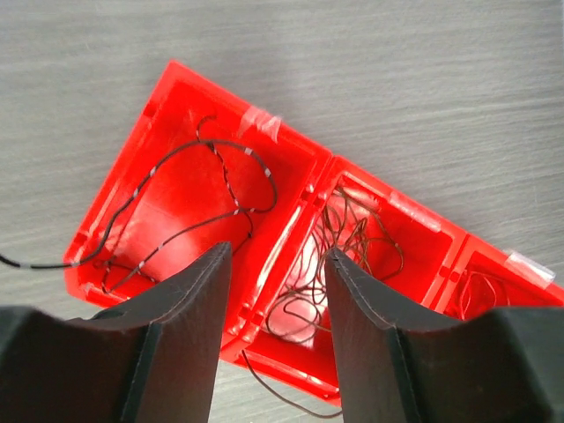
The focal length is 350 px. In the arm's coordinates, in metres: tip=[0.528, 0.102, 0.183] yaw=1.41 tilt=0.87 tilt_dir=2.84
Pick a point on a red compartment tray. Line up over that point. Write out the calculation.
Red compartment tray: pixel (426, 257)
Spot straight below the gripper: (251, 227)
Offset right in the picture ≈ 0.133 m
Offset up in the picture ≈ -0.021 m
Picture right, in the arm's axes = (cos(yaw), sin(yaw)) = (cos(1.41), sin(1.41)) = (0.160, 0.987)
Picture up, in the arm's axes = (-sin(yaw), cos(yaw)) = (-0.987, 0.160)
Move = offset right × picture right + offset up × picture up = 0.133 × (0.160, 0.987) + (-0.021) × (-0.987, 0.160) = (0.042, 0.128) m
Target = tip + move = (0.528, 0.102) + (0.042, 0.128) = (0.570, 0.230) m
Length of the move = √(0.042² + 0.128²) = 0.135 m
Lined up to begin with (within 0.02 m)? 0.135 ≥ 0.02, so no
